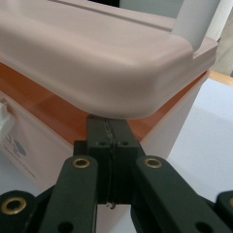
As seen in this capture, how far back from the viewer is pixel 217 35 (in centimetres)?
212.6

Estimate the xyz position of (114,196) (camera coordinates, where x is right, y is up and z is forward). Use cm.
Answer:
(-0.1, -3.0, 7.9)

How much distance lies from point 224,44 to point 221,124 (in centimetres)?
225.5

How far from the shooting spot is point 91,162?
0.070 m

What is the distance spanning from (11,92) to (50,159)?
5.6 cm

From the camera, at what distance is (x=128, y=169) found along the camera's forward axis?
0.257 feet

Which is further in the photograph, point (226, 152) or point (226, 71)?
point (226, 71)

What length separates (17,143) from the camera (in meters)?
0.180

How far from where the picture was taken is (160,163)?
71mm

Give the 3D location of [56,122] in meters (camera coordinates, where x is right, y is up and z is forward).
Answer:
(-0.032, -0.003, 0.109)

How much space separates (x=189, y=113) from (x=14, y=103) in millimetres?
285

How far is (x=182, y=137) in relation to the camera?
31.1cm

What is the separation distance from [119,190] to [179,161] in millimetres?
215

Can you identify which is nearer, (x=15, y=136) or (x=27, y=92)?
(x=27, y=92)

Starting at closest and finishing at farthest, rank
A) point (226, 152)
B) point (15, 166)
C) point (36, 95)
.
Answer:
point (36, 95) < point (15, 166) < point (226, 152)

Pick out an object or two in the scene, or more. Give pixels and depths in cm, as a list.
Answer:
- lid (75,53): 7.8 cm

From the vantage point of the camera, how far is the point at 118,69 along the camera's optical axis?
73 millimetres

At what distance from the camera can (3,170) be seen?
234mm
